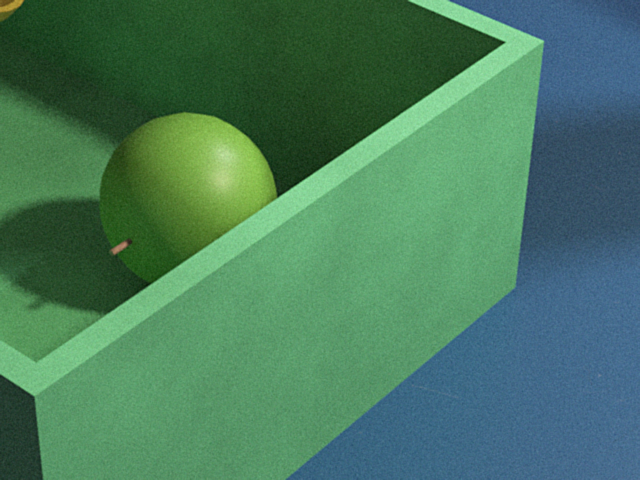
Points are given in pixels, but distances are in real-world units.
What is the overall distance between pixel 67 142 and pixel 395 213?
233 mm

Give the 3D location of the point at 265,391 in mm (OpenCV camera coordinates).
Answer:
(-19, 52, 606)

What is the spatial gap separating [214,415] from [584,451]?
15.5 cm

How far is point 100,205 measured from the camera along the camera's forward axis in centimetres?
70.3

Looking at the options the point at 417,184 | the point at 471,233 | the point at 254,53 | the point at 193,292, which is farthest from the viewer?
the point at 254,53

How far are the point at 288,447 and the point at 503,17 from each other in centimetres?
35.1

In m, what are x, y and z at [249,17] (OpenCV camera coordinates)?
(-0.030, -0.095, 0.749)

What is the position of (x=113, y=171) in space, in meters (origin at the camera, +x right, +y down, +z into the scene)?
(-0.082, -0.027, 0.693)

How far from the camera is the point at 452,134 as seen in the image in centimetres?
63.5

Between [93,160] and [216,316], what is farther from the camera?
[93,160]

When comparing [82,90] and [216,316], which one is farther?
[82,90]

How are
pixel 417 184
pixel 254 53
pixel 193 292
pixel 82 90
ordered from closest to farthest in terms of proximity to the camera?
pixel 193 292 < pixel 417 184 < pixel 254 53 < pixel 82 90

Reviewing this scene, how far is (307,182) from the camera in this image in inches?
23.11

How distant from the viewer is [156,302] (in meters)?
0.54

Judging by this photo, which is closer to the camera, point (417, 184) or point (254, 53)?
point (417, 184)

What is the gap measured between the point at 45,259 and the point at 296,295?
180 millimetres

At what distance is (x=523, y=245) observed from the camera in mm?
758

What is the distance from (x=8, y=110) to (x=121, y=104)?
0.05 meters

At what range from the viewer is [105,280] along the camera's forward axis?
72.8cm

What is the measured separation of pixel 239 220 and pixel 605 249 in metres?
0.17

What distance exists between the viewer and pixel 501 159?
675mm

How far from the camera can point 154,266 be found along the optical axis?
2.268 ft

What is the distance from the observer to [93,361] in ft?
1.70
